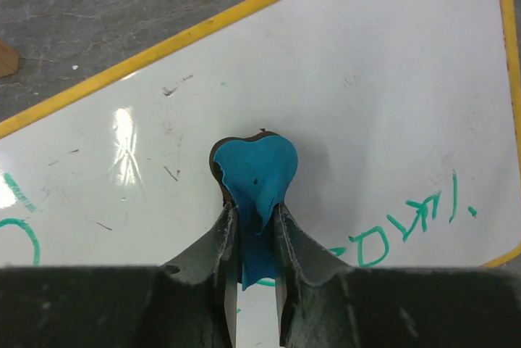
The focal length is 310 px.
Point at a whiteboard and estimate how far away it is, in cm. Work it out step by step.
Pixel: (367, 77)
Opposite edges: (12, 134), (515, 132)
Apparent span = √((515 - 12)² + (134 - 132)²) = 503 px
Actual span ≈ 27.1 cm
Distance from the camera = focal length × actual span / apparent span = 310 × 27.1 / 503 = 16.7 cm
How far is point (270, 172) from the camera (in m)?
0.136
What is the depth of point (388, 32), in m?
0.157
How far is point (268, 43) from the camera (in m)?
0.147
